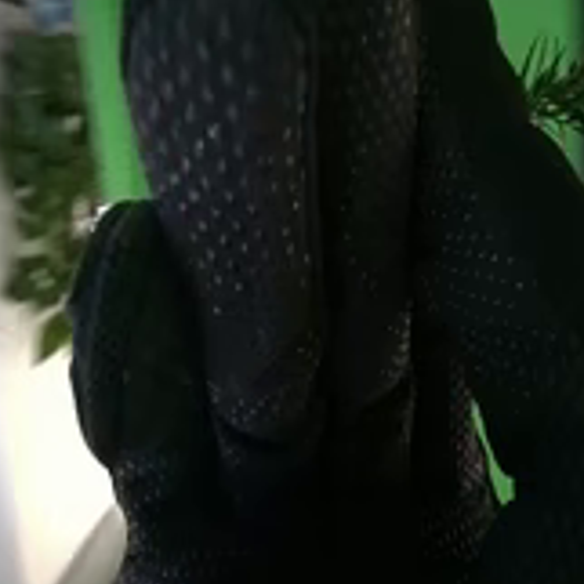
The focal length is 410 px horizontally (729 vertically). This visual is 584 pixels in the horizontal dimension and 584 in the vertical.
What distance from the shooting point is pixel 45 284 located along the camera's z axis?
9.658ft

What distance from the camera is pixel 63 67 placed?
300.0cm

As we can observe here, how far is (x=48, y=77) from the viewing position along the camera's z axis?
2998 mm

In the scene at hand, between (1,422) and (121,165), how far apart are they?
1974mm

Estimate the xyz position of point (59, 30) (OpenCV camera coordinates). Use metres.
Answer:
(-1.679, -1.067, 2.982)

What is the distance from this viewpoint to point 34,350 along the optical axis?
9.659 feet

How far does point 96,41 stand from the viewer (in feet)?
4.34

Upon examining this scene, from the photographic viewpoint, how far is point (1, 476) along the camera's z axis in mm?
2704

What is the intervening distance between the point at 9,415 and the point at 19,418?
83 mm

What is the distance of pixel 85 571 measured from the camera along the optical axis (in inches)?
128.91

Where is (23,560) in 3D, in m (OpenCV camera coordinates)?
(-1.765, 0.993, 2.791)

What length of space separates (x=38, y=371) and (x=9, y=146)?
896 mm

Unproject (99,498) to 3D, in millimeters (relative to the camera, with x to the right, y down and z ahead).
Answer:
(-1587, 960, 3480)

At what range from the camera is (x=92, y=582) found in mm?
3328

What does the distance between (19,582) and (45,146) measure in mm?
1647

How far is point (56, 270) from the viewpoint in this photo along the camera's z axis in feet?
9.74
